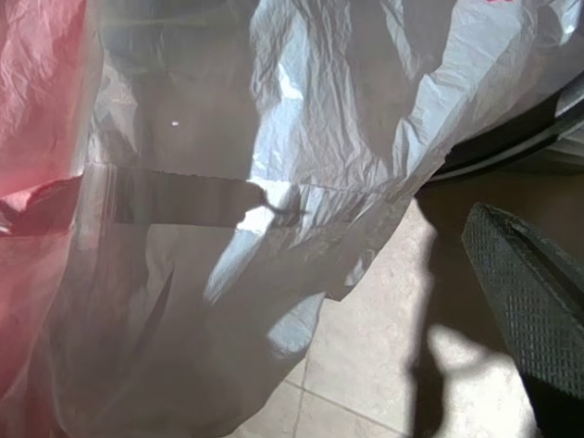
The z-distance from the camera to point (438, 229) is 51.4 centimeters.
Along the camera's viewing axis, point (524, 181) is 48.0 centimeters out.
A straight line from point (466, 307) to point (438, 229) would be 6.7 centimeters long.
The camera sees point (466, 307) at a depth of 49.4 centimeters.
In camera coordinates, point (445, 221) has a depth of 51.3 centimeters.
